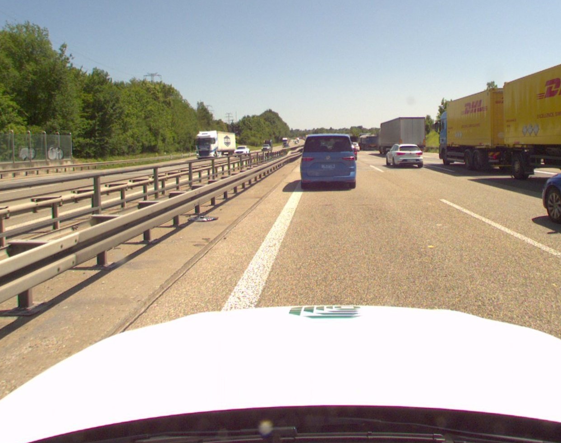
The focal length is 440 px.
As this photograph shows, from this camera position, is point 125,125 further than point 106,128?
Yes

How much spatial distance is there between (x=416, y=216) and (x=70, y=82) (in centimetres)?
4543

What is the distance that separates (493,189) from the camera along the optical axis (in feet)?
43.2

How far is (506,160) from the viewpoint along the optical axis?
63.8ft

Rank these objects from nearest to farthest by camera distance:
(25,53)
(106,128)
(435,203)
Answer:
(435,203) < (25,53) < (106,128)

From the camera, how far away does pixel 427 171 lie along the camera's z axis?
2158cm

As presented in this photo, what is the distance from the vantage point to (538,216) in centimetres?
861

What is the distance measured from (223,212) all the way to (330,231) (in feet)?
9.83

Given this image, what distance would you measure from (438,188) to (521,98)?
5642 mm

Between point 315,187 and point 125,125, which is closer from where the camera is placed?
point 315,187

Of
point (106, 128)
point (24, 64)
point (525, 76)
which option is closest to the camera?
point (525, 76)

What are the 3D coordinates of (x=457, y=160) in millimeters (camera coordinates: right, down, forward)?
(10373, -3482, 24472)

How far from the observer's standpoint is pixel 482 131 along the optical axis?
2014 centimetres

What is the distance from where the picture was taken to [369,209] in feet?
32.5

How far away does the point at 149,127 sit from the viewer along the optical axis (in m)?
69.2

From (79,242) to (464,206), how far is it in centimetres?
840

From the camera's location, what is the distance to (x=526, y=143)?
51.8 ft

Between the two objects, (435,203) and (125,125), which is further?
(125,125)

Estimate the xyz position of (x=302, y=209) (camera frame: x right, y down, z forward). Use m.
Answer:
(0.56, -0.30, 10.27)

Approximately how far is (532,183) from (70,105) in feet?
140

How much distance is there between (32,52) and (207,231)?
1707 inches

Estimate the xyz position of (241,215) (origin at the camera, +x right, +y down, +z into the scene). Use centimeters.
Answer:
(-77, -16, 946)

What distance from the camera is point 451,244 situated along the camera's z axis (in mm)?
6374
